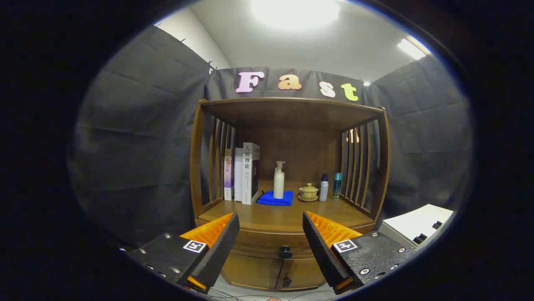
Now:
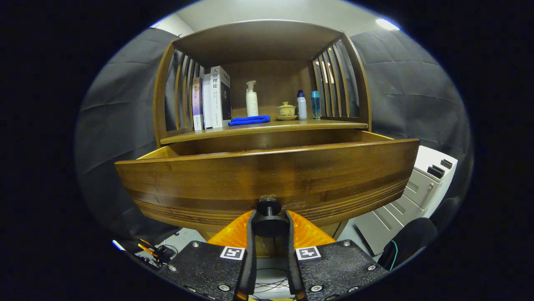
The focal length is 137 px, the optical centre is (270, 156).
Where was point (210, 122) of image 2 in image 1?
[240, 199]
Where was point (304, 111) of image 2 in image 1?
[325, 195]
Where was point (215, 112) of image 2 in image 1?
[246, 191]
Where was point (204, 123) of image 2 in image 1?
[234, 196]
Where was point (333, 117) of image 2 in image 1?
[349, 200]
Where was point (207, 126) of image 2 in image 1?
[236, 199]
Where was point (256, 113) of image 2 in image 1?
[281, 194]
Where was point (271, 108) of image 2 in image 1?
[296, 184]
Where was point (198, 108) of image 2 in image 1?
[229, 181]
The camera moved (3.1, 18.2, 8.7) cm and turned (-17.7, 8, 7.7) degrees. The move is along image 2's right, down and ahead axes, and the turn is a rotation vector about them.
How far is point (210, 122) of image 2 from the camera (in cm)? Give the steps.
In image 1: (240, 199)
Lens distortion: too large to triangulate
Estimated depth: about 43.2 cm
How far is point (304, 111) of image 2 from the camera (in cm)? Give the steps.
In image 1: (325, 195)
Lens distortion: too large to triangulate
Estimated depth: about 48.7 cm
